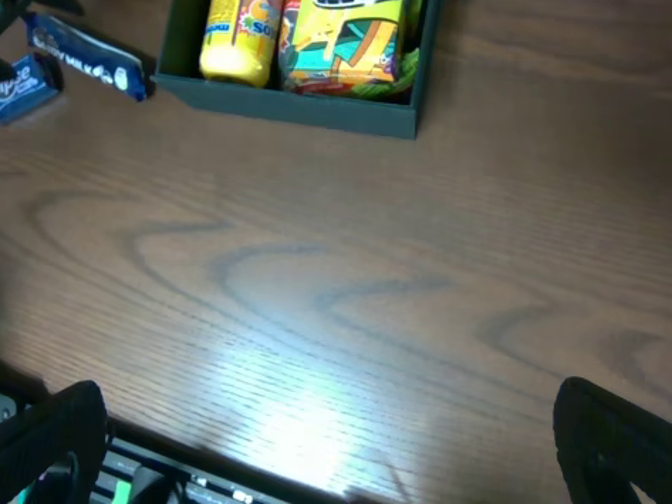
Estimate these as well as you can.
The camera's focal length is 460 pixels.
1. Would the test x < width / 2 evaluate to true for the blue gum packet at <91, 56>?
yes
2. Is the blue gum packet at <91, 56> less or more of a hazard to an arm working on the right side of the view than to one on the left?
less
